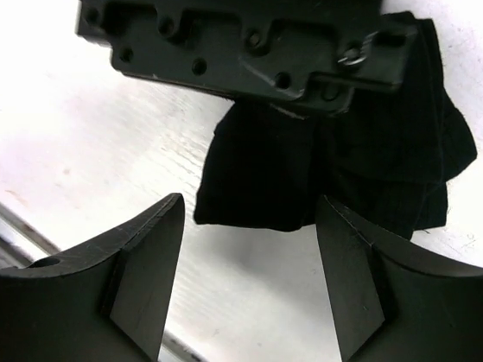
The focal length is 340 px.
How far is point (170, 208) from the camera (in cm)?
12.7
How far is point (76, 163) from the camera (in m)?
0.20
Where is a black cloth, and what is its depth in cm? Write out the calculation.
Pixel: (386, 156)
Opposite edges: (226, 115), (468, 129)
Apparent size = √((468 - 226)² + (129 - 115)²) = 242 px
Physical size ≈ 11.6 cm
Distance from the camera = focal length · physical size / apparent size = 340 · 11.6 / 242 = 16.3 cm
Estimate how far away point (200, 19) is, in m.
0.07
